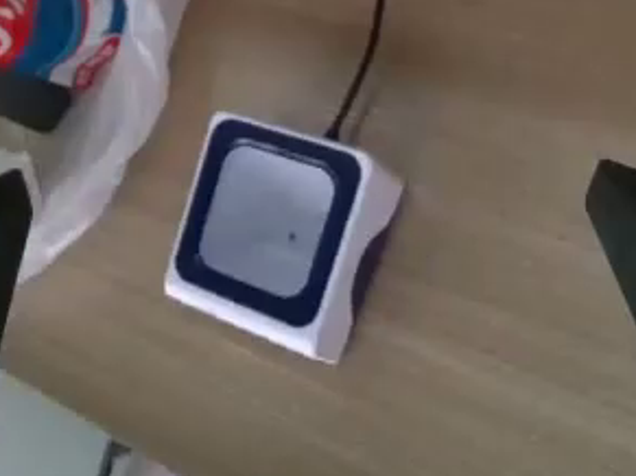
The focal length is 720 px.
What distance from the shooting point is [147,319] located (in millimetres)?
440

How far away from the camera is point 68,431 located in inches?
52.31

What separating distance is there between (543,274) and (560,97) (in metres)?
0.09

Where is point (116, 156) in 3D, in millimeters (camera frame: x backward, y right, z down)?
(-412, -119, -49)

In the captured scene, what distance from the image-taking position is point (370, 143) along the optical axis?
41.5cm

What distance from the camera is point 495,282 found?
1.258 ft

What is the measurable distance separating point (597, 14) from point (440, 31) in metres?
0.08

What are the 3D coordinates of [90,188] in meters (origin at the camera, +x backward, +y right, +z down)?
(-0.421, -0.138, -0.030)

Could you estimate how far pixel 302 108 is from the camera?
0.43 metres

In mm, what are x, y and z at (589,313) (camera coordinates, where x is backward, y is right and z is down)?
(-368, 133, 37)

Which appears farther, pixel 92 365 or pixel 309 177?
pixel 92 365

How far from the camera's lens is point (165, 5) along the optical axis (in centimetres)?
44.6

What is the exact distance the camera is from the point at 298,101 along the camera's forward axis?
431 millimetres

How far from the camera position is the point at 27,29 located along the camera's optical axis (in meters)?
0.41

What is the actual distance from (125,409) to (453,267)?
0.714 ft

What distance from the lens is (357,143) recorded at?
1.369ft

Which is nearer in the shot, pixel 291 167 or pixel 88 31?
pixel 291 167

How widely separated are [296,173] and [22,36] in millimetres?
198

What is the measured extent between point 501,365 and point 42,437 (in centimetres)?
118.2

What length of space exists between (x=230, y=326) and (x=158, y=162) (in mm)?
119

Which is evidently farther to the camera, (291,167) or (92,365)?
(92,365)
